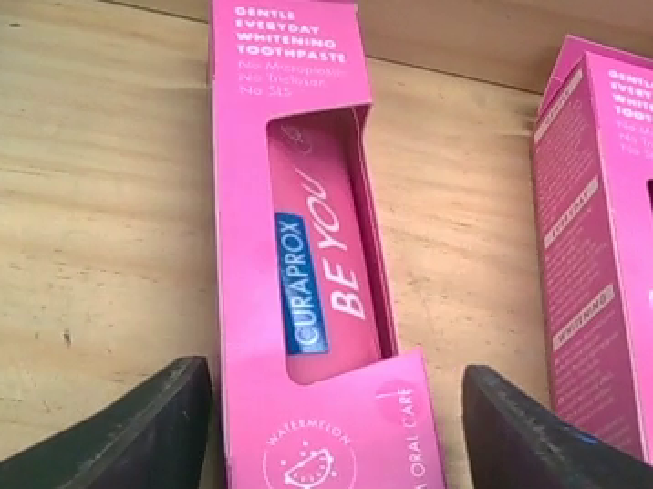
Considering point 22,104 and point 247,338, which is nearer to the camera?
point 247,338

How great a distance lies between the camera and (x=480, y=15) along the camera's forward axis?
205mm

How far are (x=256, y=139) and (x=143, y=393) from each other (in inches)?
2.29

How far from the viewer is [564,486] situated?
0.080 meters

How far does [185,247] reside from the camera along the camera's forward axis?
171 millimetres

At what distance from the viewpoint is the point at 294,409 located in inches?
4.63

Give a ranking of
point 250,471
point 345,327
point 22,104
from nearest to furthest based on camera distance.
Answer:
point 250,471 < point 345,327 < point 22,104

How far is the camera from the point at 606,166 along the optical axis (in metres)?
0.169

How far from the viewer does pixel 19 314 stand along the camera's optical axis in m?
0.153

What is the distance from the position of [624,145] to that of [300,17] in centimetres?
8.4

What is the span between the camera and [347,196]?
0.159 metres

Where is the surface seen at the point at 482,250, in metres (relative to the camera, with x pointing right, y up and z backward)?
(0.041, -0.002, -0.188)

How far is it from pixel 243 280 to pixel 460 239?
3.06 inches

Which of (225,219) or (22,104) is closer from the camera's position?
(225,219)

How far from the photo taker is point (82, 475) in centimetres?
8.4

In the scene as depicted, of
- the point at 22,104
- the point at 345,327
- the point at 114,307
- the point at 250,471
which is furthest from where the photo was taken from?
the point at 22,104

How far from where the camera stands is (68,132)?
0.183m

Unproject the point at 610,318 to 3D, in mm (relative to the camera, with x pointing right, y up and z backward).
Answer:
(59, -15, -148)

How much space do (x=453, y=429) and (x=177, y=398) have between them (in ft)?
0.217

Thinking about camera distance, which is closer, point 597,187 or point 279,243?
point 279,243

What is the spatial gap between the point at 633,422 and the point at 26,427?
0.118 m

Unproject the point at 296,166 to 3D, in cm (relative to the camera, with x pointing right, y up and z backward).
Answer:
(-0.6, 1.7, -15.6)

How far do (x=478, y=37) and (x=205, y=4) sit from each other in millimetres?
79
